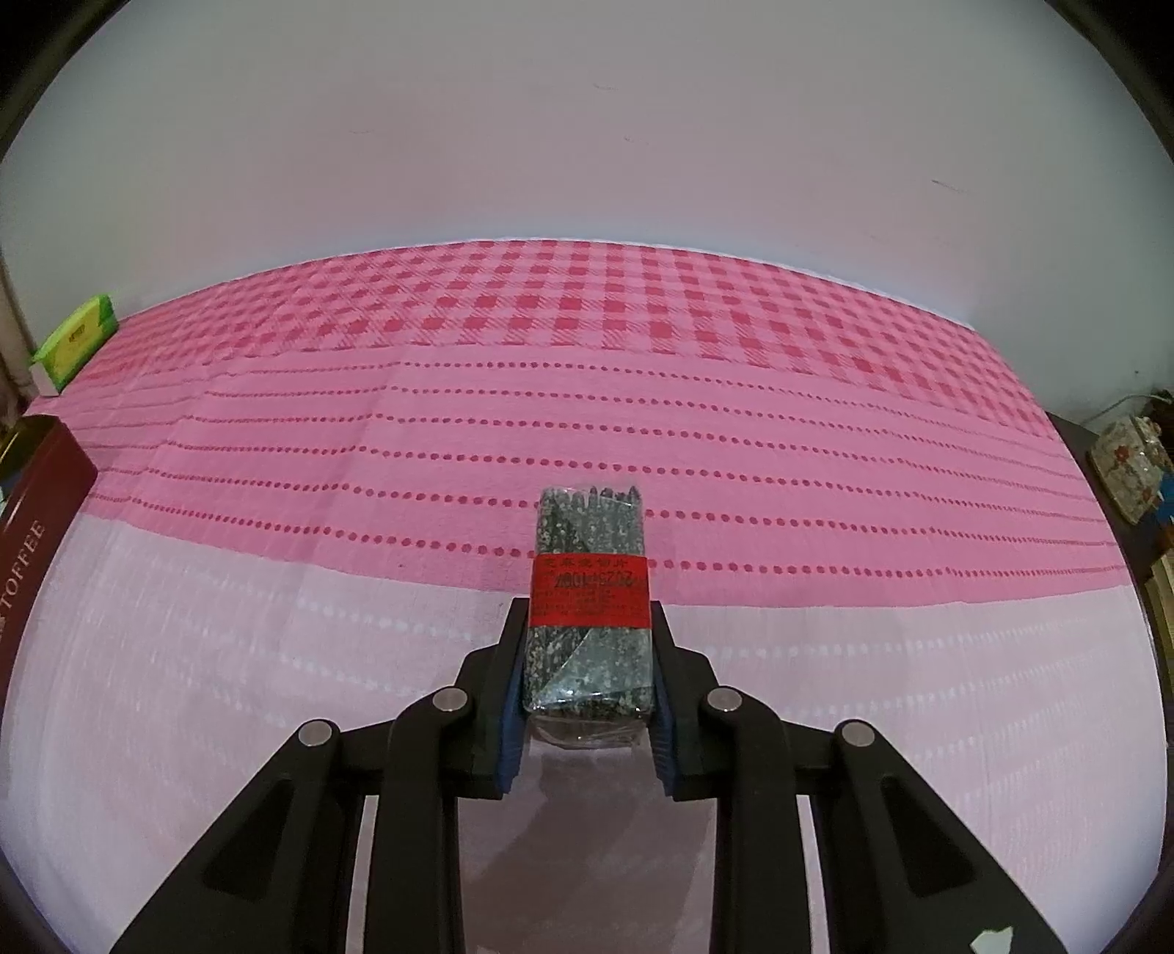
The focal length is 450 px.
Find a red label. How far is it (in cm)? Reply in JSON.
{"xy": [577, 588], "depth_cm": 9.8}
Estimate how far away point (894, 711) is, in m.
0.11
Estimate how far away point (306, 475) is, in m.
0.16
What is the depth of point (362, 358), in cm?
21.3
